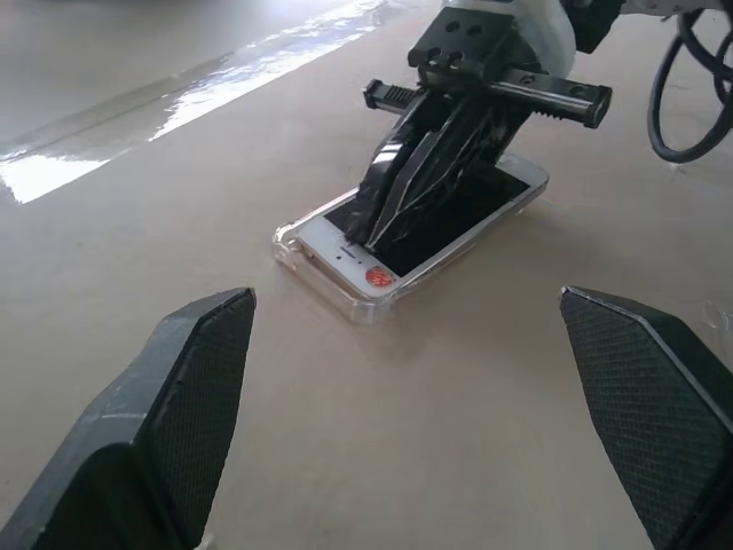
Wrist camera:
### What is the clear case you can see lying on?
The clear case is lying on the beige-grey flat surface.

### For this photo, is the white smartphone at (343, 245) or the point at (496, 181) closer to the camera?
The white smartphone at (343, 245).

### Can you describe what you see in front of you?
A white smartphone in a clear case lies on a plain beige-grey surface, and another robot arm's black gripper is reaching down over its dark screen. My own two black gripper fingers show at the lower left and lower right. Bright light reflects off a shiny clear strip at the upper left, and a black cable loops at the upper right.

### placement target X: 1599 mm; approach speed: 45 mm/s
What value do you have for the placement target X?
The placement target X is 1599 mm.

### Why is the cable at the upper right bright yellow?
It isn't yellow; it's black.

